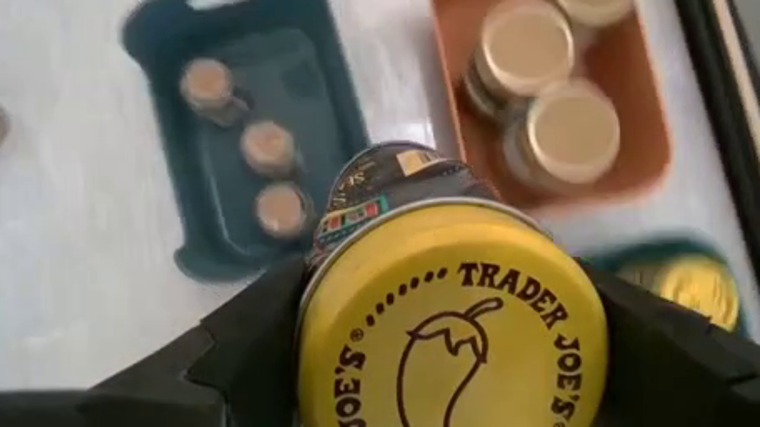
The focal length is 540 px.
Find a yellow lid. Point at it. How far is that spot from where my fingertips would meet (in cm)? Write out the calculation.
Where the fingertips would meet: at (436, 278), depth ≈ 10.9 cm
Yellow lid: at (452, 336), depth ≈ 8.1 cm
Ahead = object depth − fingertip depth = 8.1 − 10.9 = -2.8 cm
Right of the fingertips ≈ 0.0 cm
Down from the fingertips ≈ 0.4 cm
Straight-line distance = √(ahead² + right² + down²) = √((-2.8)² + 0.0² + 0.4²) = 2.8 cm
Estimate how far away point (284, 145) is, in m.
0.389
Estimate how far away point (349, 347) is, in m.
0.079
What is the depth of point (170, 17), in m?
0.375
